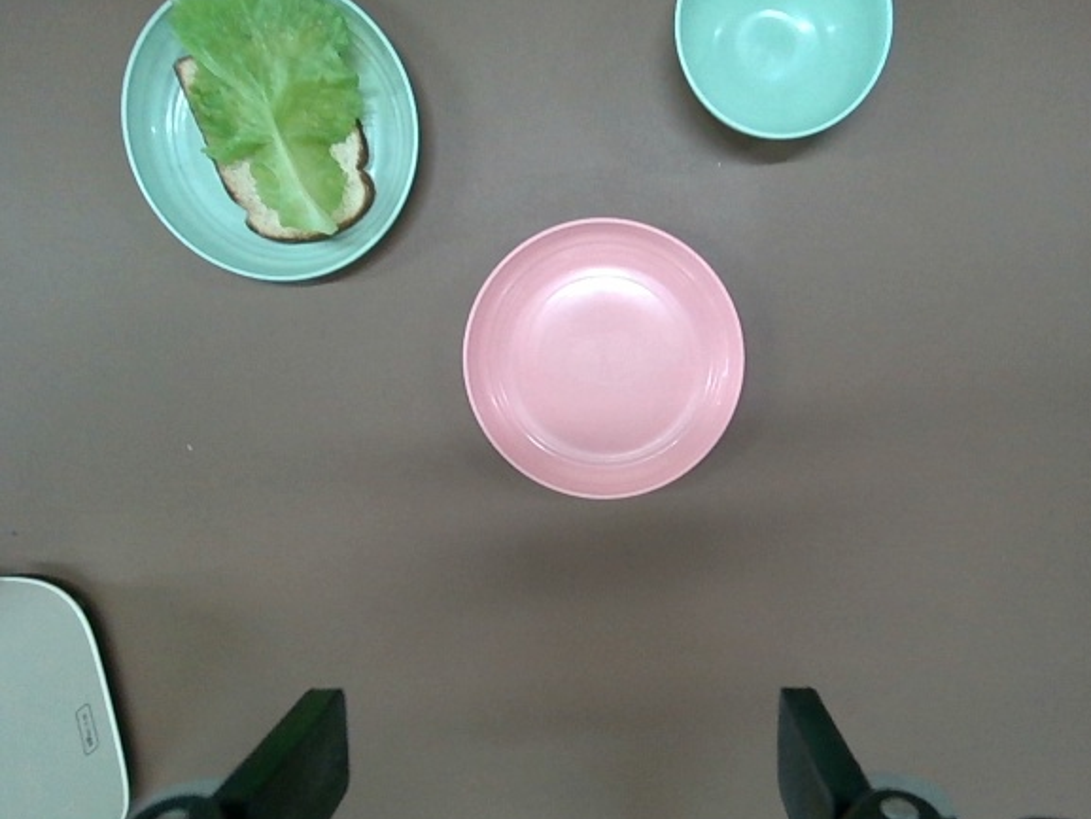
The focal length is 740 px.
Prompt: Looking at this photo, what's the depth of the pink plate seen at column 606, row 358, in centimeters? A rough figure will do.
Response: roughly 54cm

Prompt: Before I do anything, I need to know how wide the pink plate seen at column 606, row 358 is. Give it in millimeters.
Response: roughly 198mm

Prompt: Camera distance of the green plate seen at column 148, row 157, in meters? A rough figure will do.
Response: roughly 0.50m

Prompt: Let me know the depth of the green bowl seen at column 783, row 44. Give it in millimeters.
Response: roughly 492mm

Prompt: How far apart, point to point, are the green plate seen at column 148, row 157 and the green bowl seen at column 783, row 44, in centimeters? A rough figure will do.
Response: roughly 44cm

